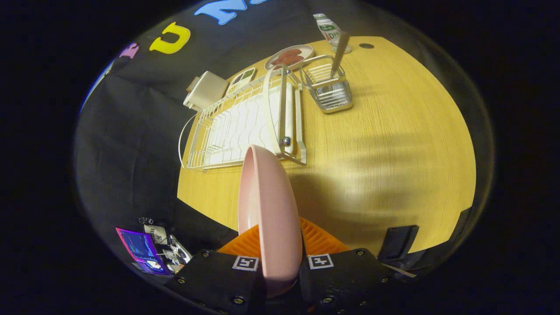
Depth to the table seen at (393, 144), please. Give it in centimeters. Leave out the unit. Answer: 18.0
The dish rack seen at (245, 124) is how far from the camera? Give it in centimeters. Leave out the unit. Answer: 39.4
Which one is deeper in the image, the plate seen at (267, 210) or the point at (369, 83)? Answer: point at (369, 83)
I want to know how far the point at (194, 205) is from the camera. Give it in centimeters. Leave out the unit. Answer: 47.2
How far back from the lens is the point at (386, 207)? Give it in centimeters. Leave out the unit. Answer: 16.3
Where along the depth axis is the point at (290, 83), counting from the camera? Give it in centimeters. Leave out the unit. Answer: 33.8
